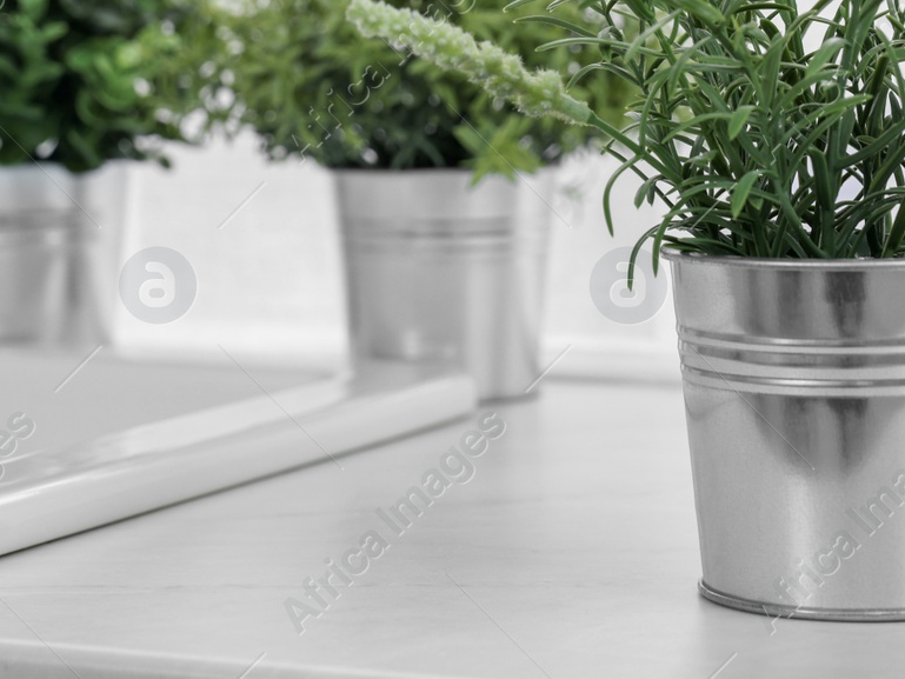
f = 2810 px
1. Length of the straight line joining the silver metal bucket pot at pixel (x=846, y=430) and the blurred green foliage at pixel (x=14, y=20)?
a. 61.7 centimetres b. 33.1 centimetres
a. 61.7 centimetres
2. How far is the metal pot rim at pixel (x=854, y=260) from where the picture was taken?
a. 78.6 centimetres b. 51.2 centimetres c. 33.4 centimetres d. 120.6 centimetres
a. 78.6 centimetres
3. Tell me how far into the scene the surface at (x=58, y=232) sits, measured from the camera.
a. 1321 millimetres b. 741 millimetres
a. 1321 millimetres
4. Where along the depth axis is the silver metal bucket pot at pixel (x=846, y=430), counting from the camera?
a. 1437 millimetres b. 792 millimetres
b. 792 millimetres
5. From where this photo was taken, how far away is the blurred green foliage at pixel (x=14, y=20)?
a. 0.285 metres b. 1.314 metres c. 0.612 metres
b. 1.314 metres
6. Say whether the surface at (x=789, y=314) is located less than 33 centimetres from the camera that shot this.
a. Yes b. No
b. No
